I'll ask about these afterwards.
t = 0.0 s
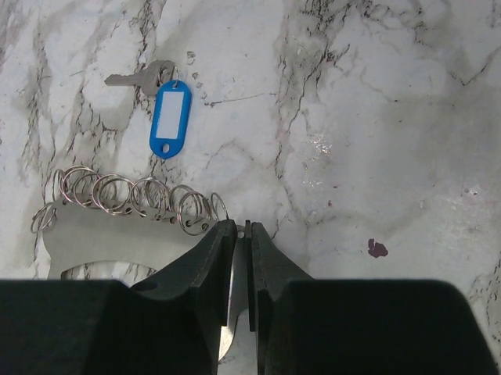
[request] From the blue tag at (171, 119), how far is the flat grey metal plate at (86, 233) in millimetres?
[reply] 89 mm
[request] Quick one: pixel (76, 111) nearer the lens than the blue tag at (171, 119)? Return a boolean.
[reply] false
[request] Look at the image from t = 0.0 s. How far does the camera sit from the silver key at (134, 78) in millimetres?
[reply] 202 mm
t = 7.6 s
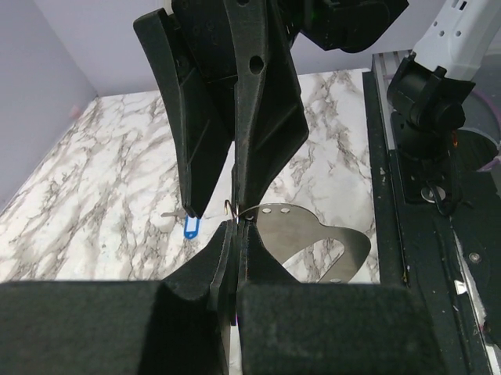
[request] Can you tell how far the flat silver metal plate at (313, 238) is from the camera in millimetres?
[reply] 152 mm
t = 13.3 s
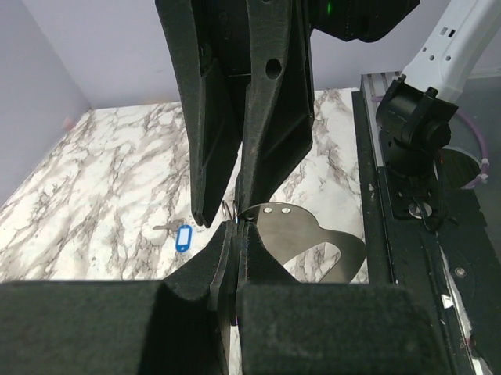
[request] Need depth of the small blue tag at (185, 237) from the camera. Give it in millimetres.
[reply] 481 mm
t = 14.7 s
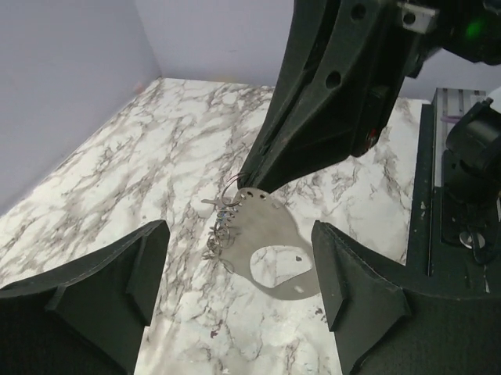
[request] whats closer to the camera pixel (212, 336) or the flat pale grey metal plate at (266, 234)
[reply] the flat pale grey metal plate at (266, 234)
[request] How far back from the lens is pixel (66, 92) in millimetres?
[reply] 670 mm
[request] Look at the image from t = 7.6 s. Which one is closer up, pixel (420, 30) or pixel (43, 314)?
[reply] pixel (43, 314)
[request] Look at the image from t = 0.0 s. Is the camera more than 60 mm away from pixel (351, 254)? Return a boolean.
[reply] true
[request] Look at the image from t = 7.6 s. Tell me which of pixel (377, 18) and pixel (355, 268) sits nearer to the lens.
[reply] pixel (355, 268)
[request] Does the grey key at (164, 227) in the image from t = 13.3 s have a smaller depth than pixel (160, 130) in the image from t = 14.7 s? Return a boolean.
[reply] true
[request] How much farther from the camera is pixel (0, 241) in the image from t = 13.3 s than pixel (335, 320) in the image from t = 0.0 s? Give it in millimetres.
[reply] 526 mm
